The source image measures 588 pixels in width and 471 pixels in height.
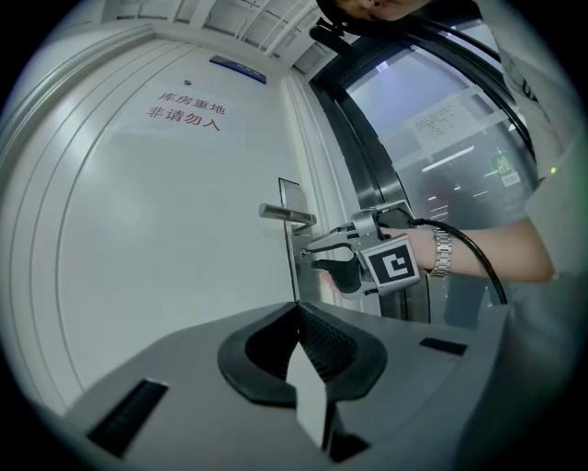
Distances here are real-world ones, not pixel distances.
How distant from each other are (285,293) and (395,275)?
0.203m

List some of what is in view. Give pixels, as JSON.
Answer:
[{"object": "red-lettered sign", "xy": [188, 111]}]

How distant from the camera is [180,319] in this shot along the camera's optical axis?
14.7cm

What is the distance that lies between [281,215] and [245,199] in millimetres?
95

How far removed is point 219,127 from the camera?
0.263 meters

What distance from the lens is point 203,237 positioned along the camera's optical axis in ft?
0.664

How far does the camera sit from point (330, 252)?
0.345 metres

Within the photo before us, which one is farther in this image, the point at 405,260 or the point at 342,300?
the point at 342,300

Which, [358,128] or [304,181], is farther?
[358,128]

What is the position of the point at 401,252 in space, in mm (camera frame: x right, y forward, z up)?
(113, 124, -18)

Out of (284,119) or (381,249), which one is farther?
(284,119)

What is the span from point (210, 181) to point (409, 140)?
814mm

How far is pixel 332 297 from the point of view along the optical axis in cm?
31.7

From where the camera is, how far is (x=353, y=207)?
0.474 metres

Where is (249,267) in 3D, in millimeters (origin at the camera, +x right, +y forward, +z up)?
(-82, 240, -58)

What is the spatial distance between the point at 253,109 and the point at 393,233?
0.527 metres

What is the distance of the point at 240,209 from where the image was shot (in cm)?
25.7

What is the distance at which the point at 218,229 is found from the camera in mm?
221
